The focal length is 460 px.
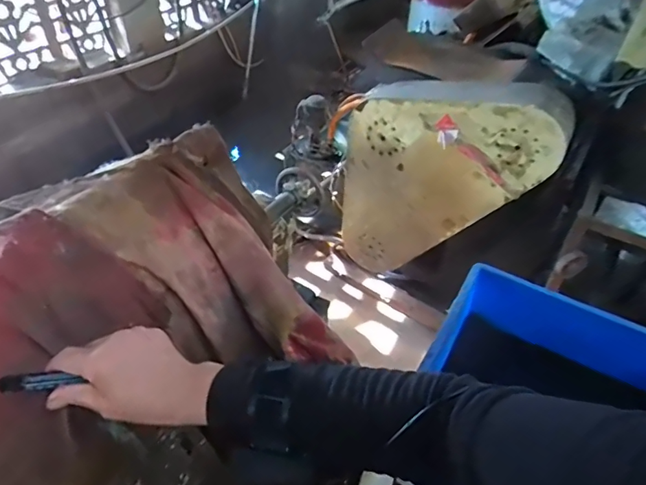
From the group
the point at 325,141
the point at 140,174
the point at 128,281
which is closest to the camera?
the point at 128,281

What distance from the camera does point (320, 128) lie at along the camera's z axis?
2.114 metres

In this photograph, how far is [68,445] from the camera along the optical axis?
432mm

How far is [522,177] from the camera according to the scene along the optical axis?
1.274 metres

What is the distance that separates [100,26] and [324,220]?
1490 mm

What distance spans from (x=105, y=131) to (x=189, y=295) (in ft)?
6.757

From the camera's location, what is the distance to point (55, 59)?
2.210 meters

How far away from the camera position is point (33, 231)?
0.452 meters

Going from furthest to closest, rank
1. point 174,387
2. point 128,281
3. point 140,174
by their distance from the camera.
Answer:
point 140,174 > point 128,281 > point 174,387

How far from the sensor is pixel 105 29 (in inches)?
92.01

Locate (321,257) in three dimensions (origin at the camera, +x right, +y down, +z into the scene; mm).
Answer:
(-7, 66, 2026)

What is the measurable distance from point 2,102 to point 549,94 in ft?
6.488

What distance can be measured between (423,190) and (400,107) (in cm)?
27.2

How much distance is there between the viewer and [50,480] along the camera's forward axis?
422 millimetres

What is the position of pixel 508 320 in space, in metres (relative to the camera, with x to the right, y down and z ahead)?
(0.379, 0.160, 0.949)

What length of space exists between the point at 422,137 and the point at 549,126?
0.340 m

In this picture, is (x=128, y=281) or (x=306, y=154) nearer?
(x=128, y=281)

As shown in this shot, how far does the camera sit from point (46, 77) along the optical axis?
216.8 centimetres

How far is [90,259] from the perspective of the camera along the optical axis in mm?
476

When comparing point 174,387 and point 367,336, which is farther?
point 367,336

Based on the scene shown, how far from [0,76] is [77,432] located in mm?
2212

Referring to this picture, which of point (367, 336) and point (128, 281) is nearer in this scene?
point (128, 281)

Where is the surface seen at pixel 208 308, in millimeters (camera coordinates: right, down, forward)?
(-141, 82, 574)
